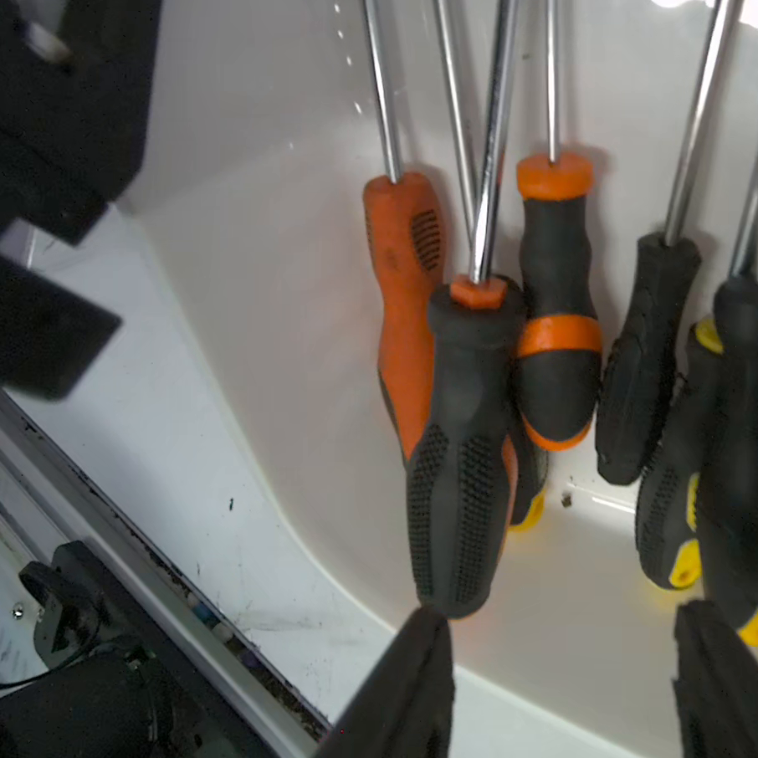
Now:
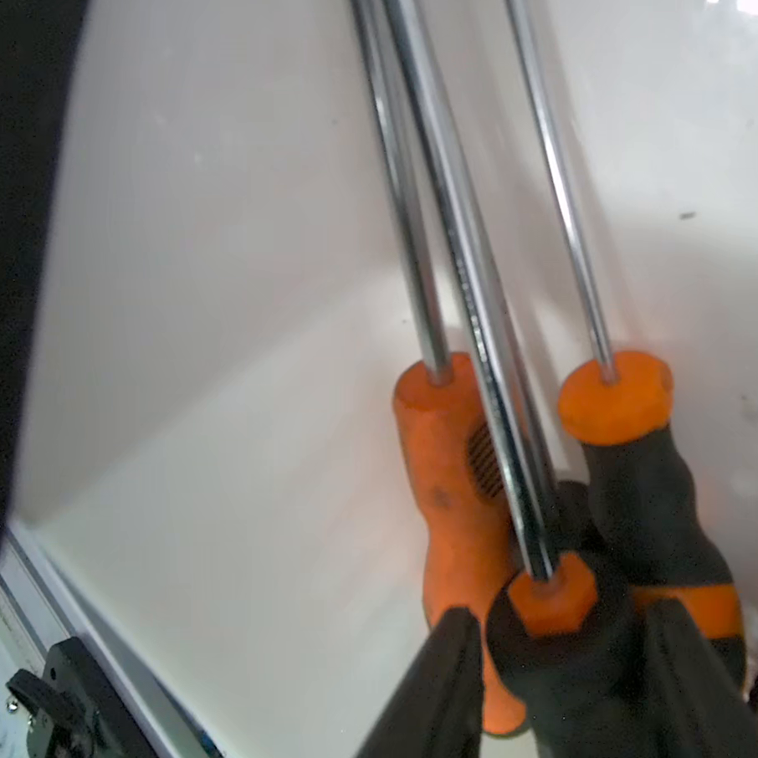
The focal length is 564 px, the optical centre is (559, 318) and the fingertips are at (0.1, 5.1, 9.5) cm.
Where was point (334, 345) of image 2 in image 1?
[312, 166]
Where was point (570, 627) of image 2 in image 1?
[490, 307]
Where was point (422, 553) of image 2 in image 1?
[376, 323]
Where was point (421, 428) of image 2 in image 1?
[381, 204]
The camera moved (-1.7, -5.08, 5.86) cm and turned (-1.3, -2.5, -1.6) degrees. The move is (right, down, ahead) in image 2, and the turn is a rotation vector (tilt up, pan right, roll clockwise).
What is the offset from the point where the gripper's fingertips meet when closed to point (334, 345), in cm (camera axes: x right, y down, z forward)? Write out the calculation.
In image 1: (312, 166)
Lens distortion: small, but non-square pixels can throw off triangulation
Depth ≈ 9.4 cm
Right of the camera = (x - centre x) × depth / focal length = (334 - 559) × 9.4 / 564 = -3.8 cm
Down from the camera = (y - centre y) × depth / focal length = (345 - 318) × 9.4 / 564 = 0.5 cm
Offset = (right, down, depth) - fingertips = (-3.8, 0.5, 9.4) - (0.1, 5.1, 9.5) = (-3.9, -4.6, -0.1) cm
Between the fingers? no
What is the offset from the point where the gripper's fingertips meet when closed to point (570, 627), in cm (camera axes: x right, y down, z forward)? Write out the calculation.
In image 1: (490, 307)
Lens distortion: small
Corrected for the turn = (490, 307) rotated by (1.3, 2.5, 1.6) degrees = (515, 293)
Parallax in y = 293 - 627 = -334 px
Pixels from centre = 293 - 318 = -25 px
Depth = (focal length × move down - pixels from centre × move ahead) / parallax = (564 × (-5.08) - (-25) × 5.86) / (-334) = (-2865.12 - (-146.5)) / (-334) = -2718.62 / (-334) = 8.1 cm
Right of the camera ≈ 0.2 cm
Down from the camera ≈ 4.2 cm
Offset = (right, down, depth) - fingertips = (0.2, 4.2, 8.1) - (0.1, 5.1, 9.5) = (0.1, -0.9, -1.4) cm
Between the fingers? maybe
